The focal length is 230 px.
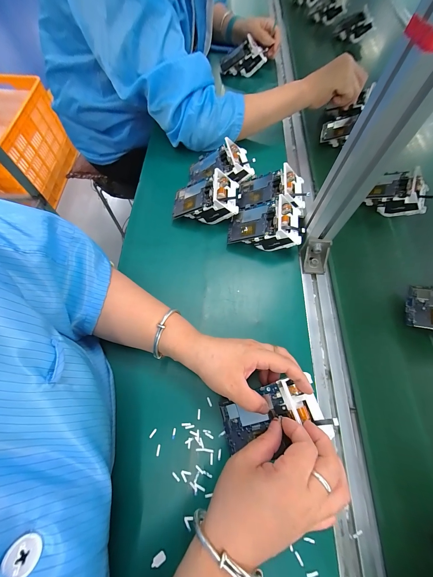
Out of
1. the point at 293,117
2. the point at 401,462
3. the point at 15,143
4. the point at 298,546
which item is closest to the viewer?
the point at 298,546

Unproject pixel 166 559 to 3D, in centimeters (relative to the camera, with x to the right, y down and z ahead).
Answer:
(-5.2, 28.2, 23.6)

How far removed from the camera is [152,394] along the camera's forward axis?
30.3 cm

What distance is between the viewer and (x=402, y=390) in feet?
1.09

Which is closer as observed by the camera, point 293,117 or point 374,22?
point 293,117

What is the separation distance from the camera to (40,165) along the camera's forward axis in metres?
1.25

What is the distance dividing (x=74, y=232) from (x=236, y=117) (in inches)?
14.43

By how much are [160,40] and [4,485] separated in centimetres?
59.6

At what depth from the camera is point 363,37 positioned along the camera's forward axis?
2.139 feet

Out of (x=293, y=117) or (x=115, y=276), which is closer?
(x=115, y=276)

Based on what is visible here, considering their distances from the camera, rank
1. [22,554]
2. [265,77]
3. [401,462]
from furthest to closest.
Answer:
[265,77]
[401,462]
[22,554]

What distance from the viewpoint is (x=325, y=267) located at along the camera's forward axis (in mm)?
369

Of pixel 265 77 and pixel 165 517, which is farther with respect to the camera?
pixel 265 77

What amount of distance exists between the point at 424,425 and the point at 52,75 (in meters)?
1.00

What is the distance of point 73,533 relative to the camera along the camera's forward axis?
15.4 cm

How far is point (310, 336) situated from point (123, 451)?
0.941 ft

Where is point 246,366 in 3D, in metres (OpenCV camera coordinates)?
(0.032, 0.083, 0.242)

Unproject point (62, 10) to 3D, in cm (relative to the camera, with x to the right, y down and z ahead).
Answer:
(-28.2, -50.9, 41.7)

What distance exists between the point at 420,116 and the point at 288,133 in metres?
0.39

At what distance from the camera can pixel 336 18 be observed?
0.67 m

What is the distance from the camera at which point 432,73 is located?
0.557ft

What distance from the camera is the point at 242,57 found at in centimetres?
56.5

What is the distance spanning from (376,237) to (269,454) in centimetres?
43.7
